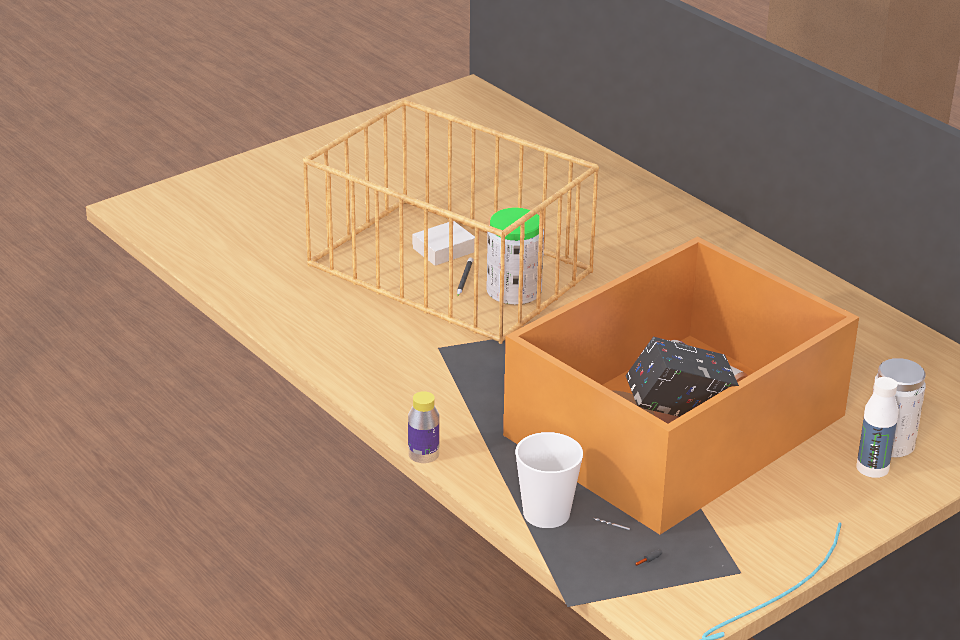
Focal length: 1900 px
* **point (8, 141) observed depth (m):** 5.23
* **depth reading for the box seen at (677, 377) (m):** 2.49
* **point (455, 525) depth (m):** 3.87
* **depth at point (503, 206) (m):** 3.26
